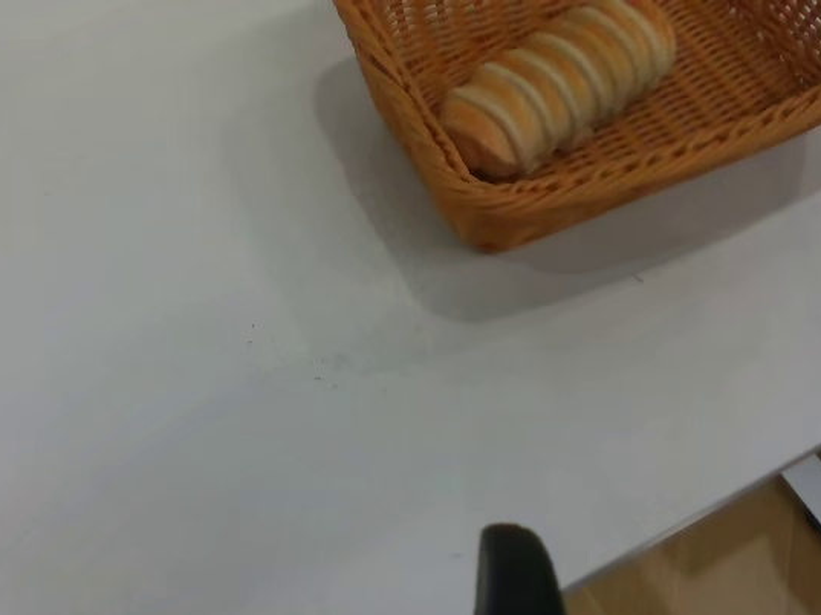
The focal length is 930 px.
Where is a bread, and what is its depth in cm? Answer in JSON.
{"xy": [537, 98], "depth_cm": 49.4}
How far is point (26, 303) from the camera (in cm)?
50.1
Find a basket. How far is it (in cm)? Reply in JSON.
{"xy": [743, 87], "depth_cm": 55.6}
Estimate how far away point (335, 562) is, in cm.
43.3
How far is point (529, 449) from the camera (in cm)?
45.9
